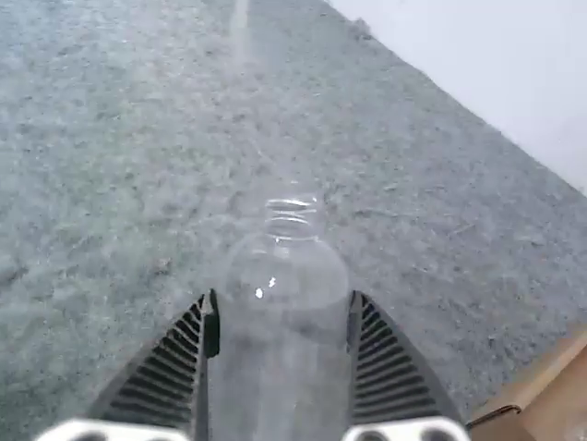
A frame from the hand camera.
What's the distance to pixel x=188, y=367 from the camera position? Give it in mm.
Depth: 96 millimeters.
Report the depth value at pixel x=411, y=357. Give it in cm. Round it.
Pixel x=411, y=357 sits about 10 centimeters away.
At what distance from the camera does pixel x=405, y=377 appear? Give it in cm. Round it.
Maybe 9 centimeters.
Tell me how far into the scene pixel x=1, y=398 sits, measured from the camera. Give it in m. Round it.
It's roughly 0.19 meters from the lens.
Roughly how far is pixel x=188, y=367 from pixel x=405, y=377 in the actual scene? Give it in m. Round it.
I get 0.05 meters.
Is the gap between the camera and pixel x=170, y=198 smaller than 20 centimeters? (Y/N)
N
